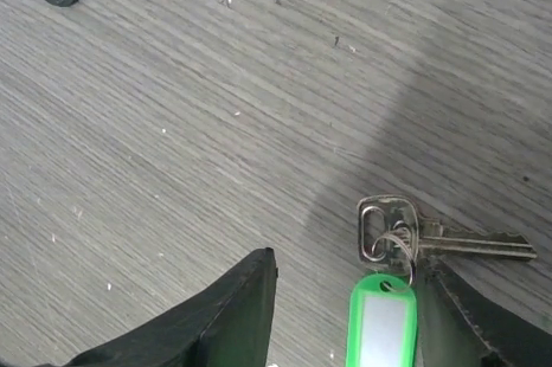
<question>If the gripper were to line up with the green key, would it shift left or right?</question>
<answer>right</answer>
